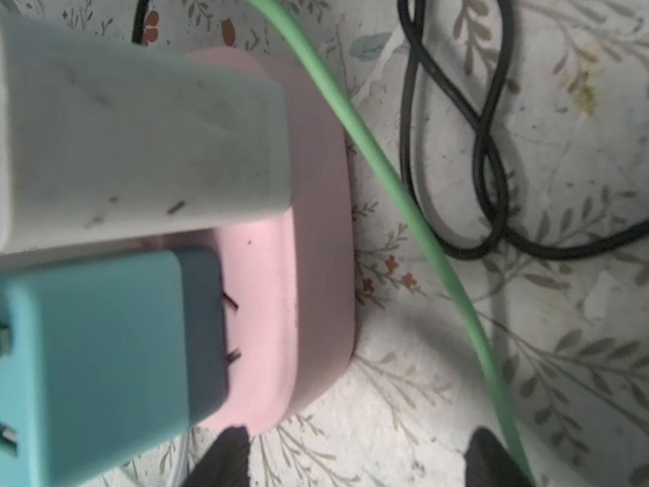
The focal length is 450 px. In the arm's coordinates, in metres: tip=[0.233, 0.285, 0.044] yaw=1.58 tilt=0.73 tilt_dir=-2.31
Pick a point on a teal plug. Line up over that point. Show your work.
Teal plug: at (98, 360)
Where the gripper would land: (421, 393)
Offset right in the picture ≈ -0.040 m
Offset up in the picture ≈ 0.020 m
Picture right, in the arm's axes = (cos(yaw), sin(yaw)) = (cos(1.58), sin(1.58)) = (-0.009, 1.000)
Picture up, in the arm's axes = (-sin(yaw), cos(yaw)) = (-1.000, -0.009)
Move = offset right × picture right + offset up × picture up = -0.040 × (-0.009, 1.000) + 0.020 × (-1.000, -0.009) = (-0.020, -0.040) m
Target = tip + move = (0.233, 0.285) + (-0.020, -0.040) = (0.213, 0.245) m
Length of the move = √((-0.020)² + (-0.040)²) = 0.045 m
Lined up before moving (within 0.02 m)? 0.045 ≥ 0.02, so no
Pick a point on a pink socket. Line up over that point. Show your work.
Pink socket: at (315, 233)
Where the gripper would land: (421, 393)
Offset right in the picture ≈ -0.018 m
Offset up in the picture ≈ 0.042 m
Picture right, in the arm's axes = (cos(yaw), sin(yaw)) = (cos(1.58), sin(1.58)) = (-0.009, 1.000)
Picture up, in the arm's axes = (-sin(yaw), cos(yaw)) = (-1.000, -0.009)
Move = offset right × picture right + offset up × picture up = -0.018 × (-0.009, 1.000) + 0.042 × (-1.000, -0.009) = (-0.042, -0.018) m
Target = tip + move = (0.233, 0.285) + (-0.042, -0.018) = (0.191, 0.267) m
Length of the move = √((-0.042)² + (-0.018)²) = 0.046 m
Lined up before moving (within 0.02 m)? 0.046 ≥ 0.02, so no
